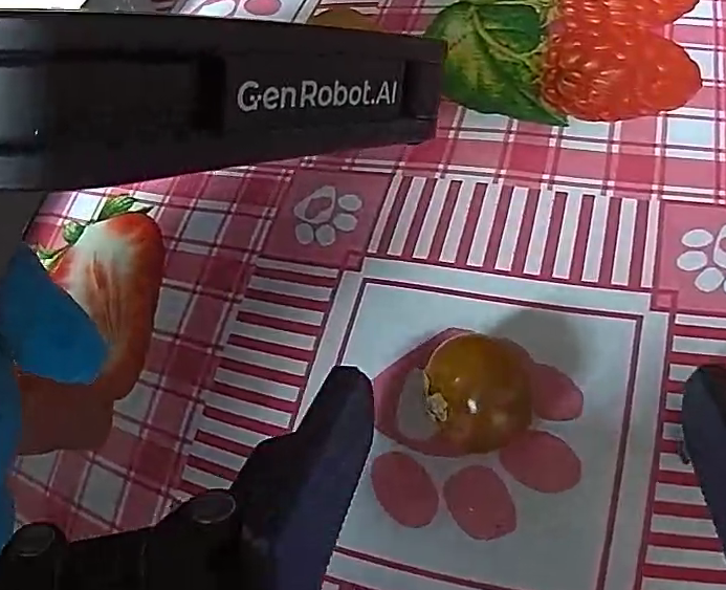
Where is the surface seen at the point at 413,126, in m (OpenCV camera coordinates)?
(0.008, -0.030, 0.112)

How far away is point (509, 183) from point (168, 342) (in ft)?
0.320

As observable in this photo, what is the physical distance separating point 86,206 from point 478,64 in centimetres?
13.5

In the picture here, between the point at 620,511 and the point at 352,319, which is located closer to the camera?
the point at 620,511

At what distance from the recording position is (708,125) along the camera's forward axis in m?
0.142

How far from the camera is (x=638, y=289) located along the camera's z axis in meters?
0.131

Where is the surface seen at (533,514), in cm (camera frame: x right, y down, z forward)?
(3.1, 4.3, 11.8)

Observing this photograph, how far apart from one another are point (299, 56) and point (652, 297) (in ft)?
0.294

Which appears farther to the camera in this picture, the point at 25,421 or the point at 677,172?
the point at 25,421

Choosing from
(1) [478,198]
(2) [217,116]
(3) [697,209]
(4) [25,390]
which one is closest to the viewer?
(2) [217,116]

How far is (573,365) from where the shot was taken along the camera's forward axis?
129 mm

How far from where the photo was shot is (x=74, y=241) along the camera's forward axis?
0.645ft

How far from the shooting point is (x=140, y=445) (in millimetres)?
155

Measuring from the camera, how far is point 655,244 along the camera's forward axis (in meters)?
0.134

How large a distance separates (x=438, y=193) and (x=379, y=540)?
0.275ft

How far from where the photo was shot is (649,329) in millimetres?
126

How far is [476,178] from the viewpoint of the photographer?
0.157 m
